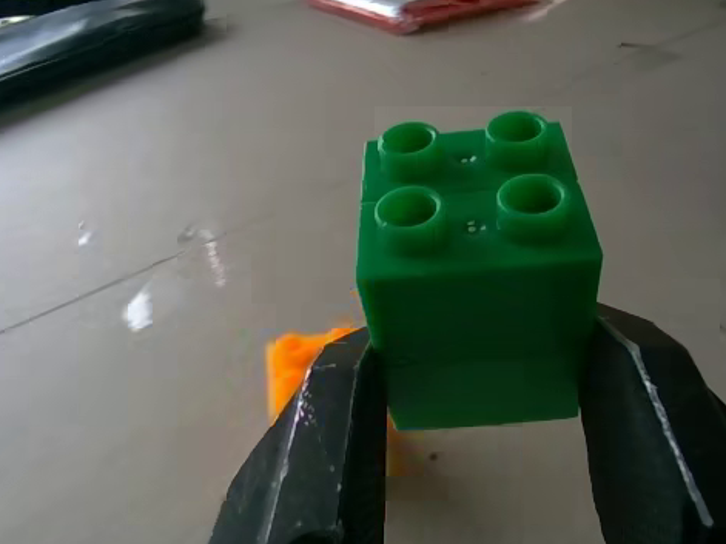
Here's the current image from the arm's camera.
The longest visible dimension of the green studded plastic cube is 5.0 centimeters.
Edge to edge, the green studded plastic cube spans 3.3 centimeters.
